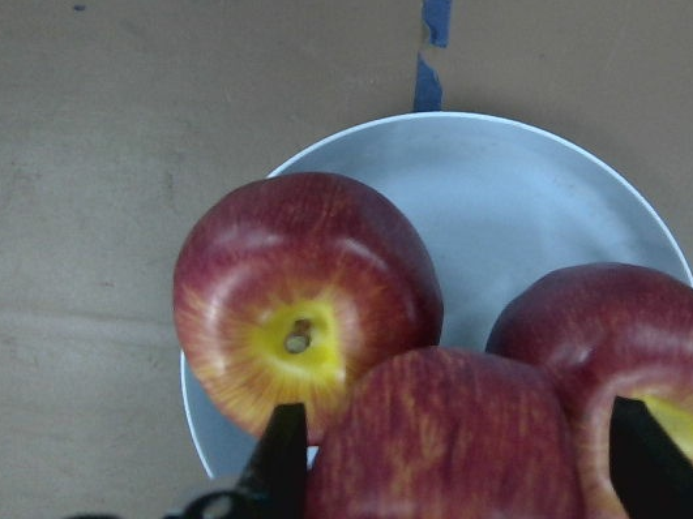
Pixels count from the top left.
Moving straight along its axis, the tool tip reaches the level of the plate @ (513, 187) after 0.058 m.
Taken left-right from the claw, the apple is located 0.006 m left.
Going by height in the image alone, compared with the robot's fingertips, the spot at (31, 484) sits lower.
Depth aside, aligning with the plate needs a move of 0.024 m right and 0.060 m up.
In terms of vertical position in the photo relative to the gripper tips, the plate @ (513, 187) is further up.
